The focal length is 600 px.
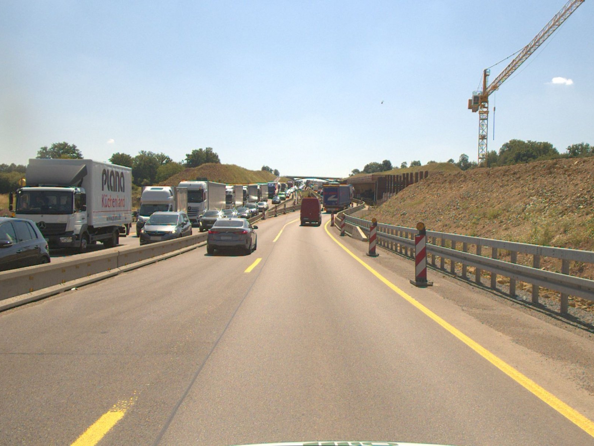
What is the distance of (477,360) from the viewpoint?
6831 mm

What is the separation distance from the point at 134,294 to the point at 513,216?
22730mm

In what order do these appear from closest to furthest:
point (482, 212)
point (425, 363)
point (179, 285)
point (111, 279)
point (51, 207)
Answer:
1. point (425, 363)
2. point (179, 285)
3. point (111, 279)
4. point (51, 207)
5. point (482, 212)

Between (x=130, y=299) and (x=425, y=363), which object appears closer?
(x=425, y=363)

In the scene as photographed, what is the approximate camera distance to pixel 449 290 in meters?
13.8

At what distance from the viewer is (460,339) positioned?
7.98m

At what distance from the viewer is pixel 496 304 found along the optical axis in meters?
11.6

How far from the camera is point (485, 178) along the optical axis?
44584 mm

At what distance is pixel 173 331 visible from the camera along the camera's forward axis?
8.28 m

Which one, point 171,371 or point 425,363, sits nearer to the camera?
point 171,371

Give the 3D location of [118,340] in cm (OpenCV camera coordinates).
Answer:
(-228, 143, 776)

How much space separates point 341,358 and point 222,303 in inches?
186

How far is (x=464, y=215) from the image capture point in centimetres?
3805

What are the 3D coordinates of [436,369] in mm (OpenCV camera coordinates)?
(1473, 1475, 6306)

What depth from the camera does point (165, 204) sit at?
129ft

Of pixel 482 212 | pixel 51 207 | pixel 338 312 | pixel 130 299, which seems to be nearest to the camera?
pixel 338 312

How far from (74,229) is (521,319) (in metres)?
18.2

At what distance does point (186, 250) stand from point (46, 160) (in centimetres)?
661

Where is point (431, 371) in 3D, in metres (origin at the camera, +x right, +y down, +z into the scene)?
(1.42, 1.49, 6.26)

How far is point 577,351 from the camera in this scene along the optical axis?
7.38 metres

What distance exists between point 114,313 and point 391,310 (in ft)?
15.4

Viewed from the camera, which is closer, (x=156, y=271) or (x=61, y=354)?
(x=61, y=354)

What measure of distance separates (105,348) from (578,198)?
78.1ft
